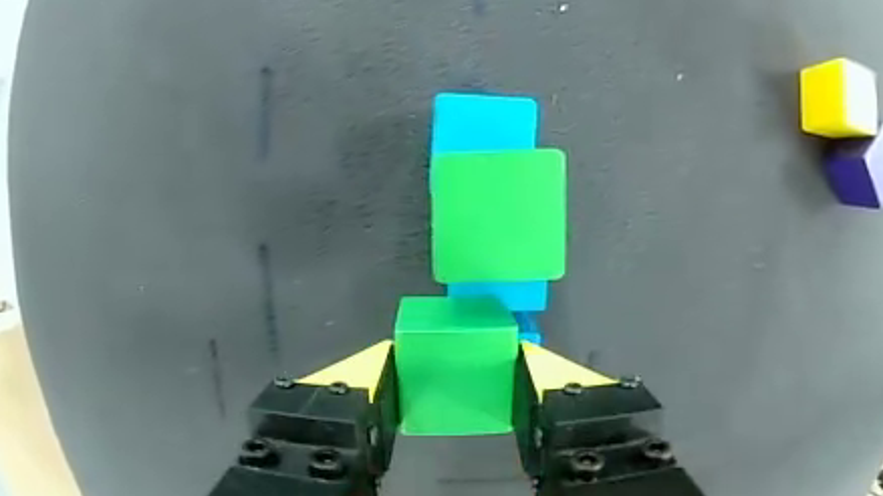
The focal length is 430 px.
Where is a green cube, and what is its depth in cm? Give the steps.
Location: (496, 202)
Edges: (432, 216), (565, 216)
Apparent size = 565 - 432 = 133 px
Physical size ≈ 3.0 cm
Distance = focal length × physical size / apparent size = 430 × 3.0 / 133 = 9.7 cm
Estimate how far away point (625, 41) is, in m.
0.15
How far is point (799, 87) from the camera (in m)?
0.15
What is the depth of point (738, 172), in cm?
15.1
